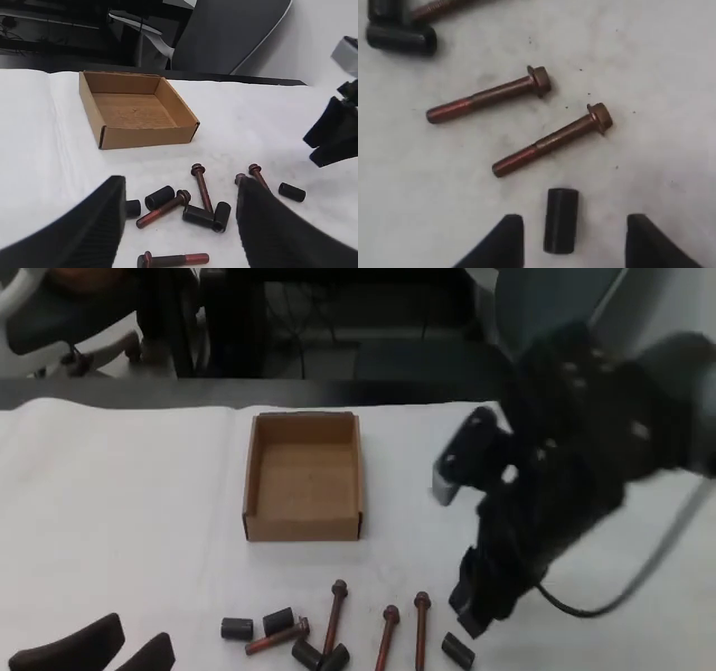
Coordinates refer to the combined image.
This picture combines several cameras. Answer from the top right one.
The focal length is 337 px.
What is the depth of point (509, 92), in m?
0.198
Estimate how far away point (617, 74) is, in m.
0.210
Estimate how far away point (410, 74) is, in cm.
20.8
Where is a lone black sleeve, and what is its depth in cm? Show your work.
Position in the image: (561, 220)
Opposite edges: (558, 253), (564, 188)
Apparent span = sqrt((564 - 558)^2 + (253 - 188)^2) = 65 px
Actual span: about 3.6 cm
Depth = focal length * actual span / apparent span = 337 * 3.6 / 65 = 18.7 cm
